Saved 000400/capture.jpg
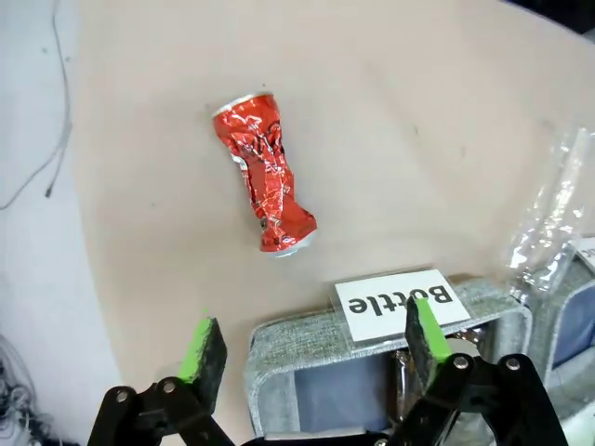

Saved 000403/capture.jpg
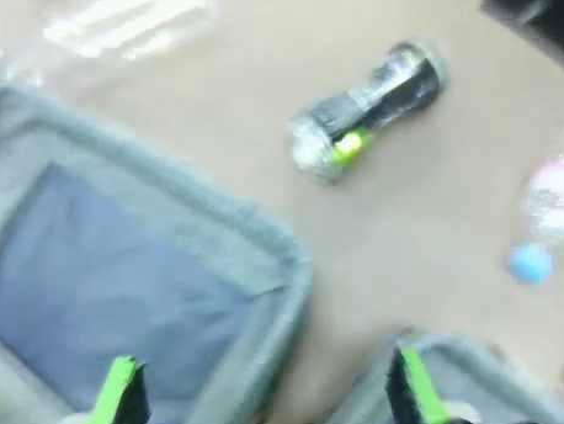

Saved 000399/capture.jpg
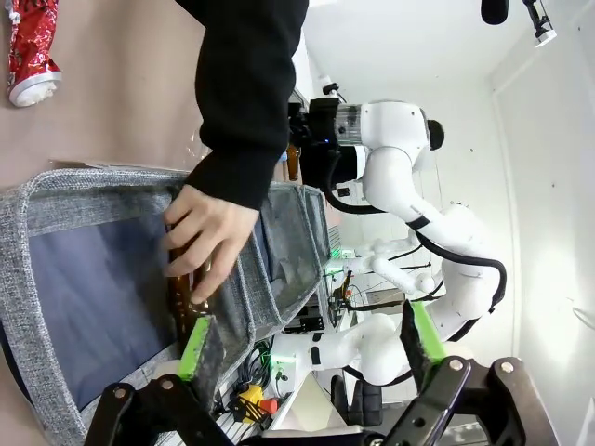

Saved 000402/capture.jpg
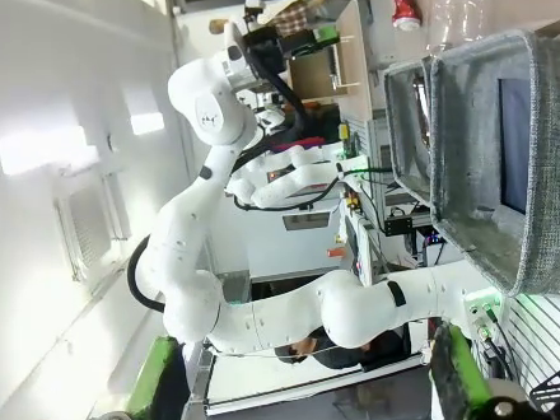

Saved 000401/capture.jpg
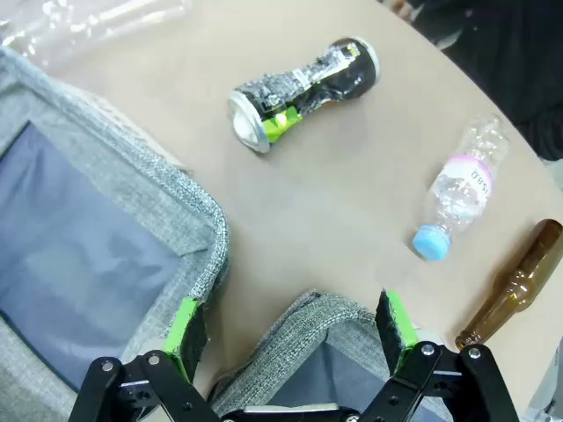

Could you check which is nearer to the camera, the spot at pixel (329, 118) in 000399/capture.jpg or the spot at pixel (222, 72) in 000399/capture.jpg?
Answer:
spot at pixel (222, 72) in 000399/capture.jpg
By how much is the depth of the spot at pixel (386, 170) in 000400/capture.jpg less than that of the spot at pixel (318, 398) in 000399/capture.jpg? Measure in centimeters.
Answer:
87.4
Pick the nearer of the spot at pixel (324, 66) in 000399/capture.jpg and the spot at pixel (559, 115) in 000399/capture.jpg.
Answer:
spot at pixel (559, 115) in 000399/capture.jpg
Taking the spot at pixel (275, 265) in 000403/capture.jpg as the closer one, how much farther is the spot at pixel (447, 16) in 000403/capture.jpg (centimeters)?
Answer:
7.6
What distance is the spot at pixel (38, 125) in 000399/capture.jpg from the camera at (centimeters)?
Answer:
22.4
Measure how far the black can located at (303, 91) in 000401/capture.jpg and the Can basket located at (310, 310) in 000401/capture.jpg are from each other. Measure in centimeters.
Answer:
16.4
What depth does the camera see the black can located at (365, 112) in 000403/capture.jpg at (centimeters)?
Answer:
31.9
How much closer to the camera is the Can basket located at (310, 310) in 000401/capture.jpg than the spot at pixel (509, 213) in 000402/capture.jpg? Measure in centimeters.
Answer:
34.7
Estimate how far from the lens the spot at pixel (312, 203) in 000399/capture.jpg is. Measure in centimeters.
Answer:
102.1
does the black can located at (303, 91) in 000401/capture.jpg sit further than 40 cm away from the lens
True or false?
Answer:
False
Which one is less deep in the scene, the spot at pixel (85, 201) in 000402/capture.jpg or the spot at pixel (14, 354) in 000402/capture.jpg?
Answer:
spot at pixel (14, 354) in 000402/capture.jpg
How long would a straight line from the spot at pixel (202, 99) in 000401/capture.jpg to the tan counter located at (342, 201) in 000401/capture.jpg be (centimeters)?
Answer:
15.7
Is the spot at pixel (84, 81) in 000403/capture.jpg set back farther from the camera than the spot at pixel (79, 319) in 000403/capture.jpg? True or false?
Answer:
True
